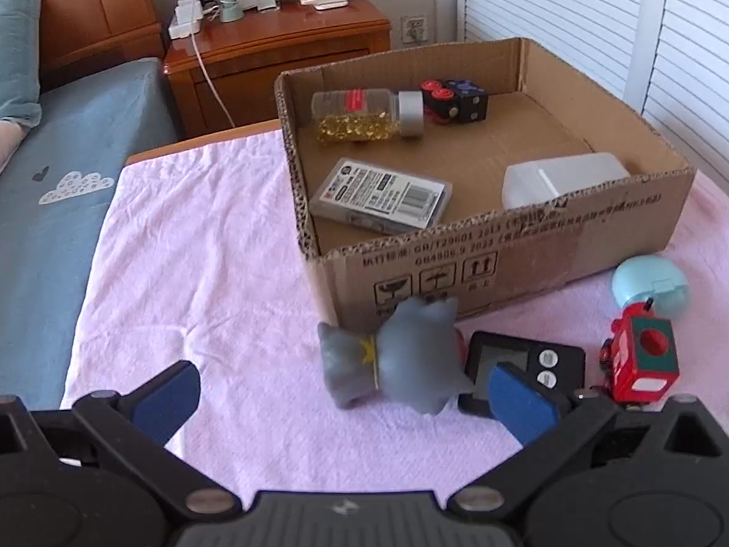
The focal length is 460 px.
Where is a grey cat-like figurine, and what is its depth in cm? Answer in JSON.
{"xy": [412, 361], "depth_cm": 21.3}
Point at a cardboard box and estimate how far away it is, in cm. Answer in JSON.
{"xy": [488, 256], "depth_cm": 23.3}
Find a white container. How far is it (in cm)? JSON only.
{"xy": [539, 181], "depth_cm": 26.3}
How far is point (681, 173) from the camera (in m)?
0.223
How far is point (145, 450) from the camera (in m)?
0.071
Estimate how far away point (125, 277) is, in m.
0.325
